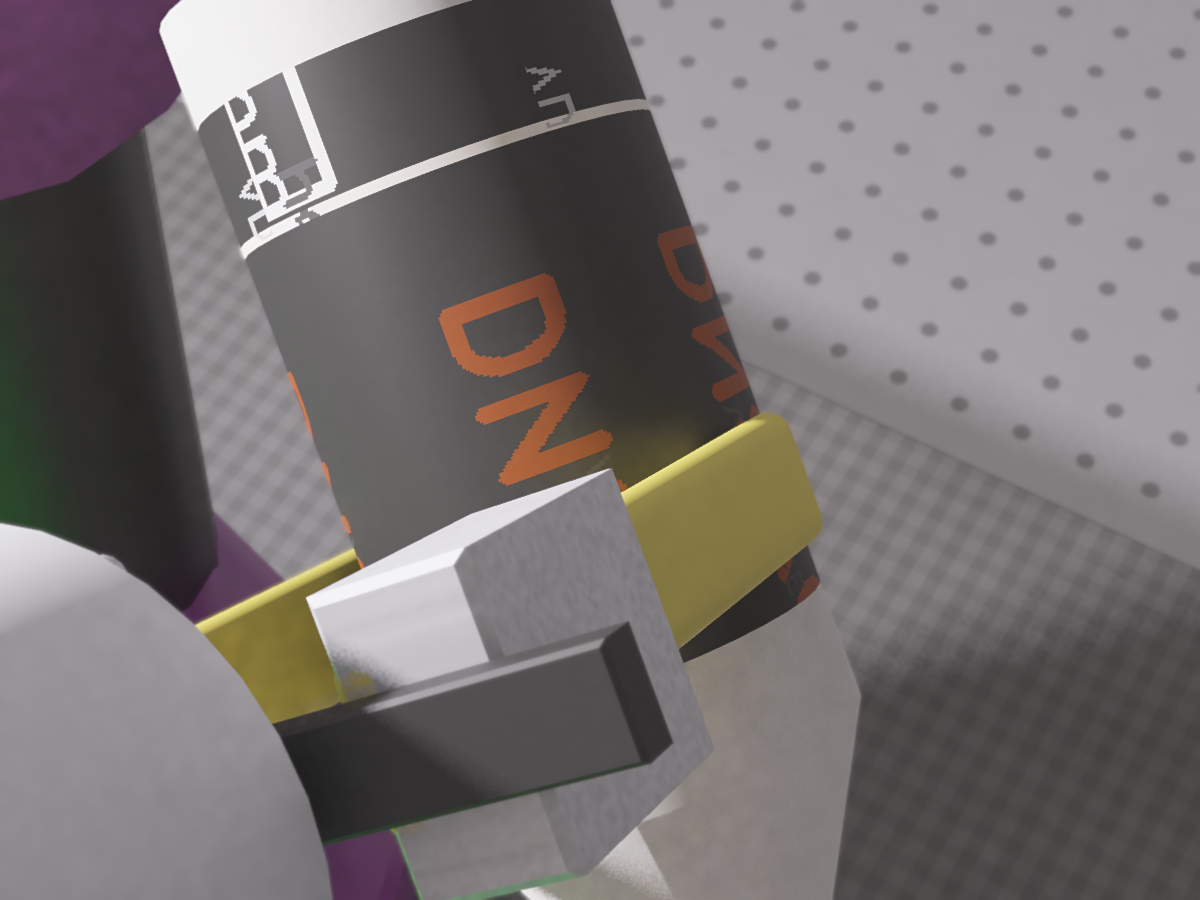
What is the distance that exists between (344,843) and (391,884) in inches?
0.81

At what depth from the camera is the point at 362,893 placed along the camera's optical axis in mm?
629

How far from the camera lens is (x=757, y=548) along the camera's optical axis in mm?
252

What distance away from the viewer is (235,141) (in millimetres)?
271

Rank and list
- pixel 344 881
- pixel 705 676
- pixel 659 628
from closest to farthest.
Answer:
pixel 659 628
pixel 705 676
pixel 344 881

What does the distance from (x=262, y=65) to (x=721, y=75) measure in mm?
1516

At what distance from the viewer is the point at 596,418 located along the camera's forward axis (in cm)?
26.3

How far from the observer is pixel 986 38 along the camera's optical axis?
175.1cm

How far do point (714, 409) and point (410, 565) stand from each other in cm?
10.8

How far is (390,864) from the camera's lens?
63.5 centimetres

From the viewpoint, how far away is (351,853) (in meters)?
0.637

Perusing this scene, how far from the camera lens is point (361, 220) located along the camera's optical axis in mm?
262

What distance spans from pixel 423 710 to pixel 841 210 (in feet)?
4.997

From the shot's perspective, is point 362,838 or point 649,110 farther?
point 362,838

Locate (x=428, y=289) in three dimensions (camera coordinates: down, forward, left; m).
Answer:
(-0.021, 0.261, 0.022)

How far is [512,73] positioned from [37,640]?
0.129m

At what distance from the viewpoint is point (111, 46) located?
0.330 meters

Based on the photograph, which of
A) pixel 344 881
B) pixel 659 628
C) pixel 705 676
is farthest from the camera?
pixel 344 881

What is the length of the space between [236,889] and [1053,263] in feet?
4.992

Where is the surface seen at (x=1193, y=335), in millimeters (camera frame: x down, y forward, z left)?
(-90, 1568, -465)

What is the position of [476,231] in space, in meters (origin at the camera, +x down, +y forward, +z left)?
(-0.028, 0.261, 0.016)

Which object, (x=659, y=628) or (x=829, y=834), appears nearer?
(x=659, y=628)

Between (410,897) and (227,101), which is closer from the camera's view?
(227,101)
